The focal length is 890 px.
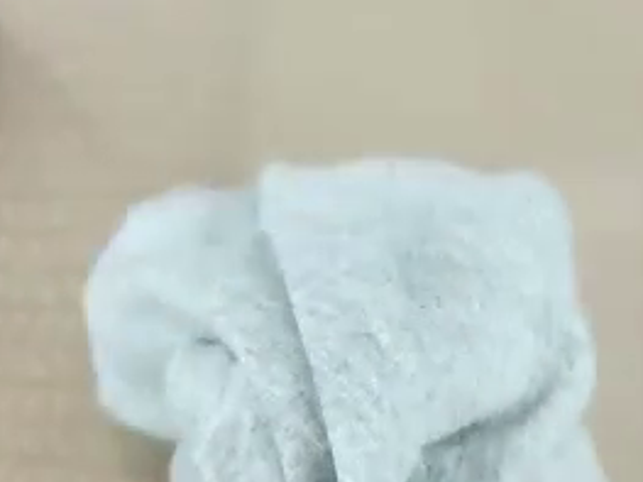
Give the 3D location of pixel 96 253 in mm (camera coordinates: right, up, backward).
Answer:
(-106, -5, -409)

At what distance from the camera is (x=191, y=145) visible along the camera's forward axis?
413 mm

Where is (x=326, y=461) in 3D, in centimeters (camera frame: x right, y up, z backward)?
(0.1, -3.1, -12.4)

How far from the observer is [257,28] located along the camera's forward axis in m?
0.419

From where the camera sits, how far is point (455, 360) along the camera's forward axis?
0.143 meters

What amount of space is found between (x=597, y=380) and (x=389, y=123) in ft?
0.500

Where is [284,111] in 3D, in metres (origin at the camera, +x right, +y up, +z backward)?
(-0.017, 0.061, -0.413)

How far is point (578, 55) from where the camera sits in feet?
1.346

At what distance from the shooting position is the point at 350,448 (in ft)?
0.399

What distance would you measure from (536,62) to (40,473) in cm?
30.6

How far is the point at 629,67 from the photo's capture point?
0.408 meters

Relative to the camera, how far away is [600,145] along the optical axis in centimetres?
40.4

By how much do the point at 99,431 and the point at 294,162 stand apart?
0.507ft

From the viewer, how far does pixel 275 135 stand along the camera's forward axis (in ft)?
1.352

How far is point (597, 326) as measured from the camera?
393 mm
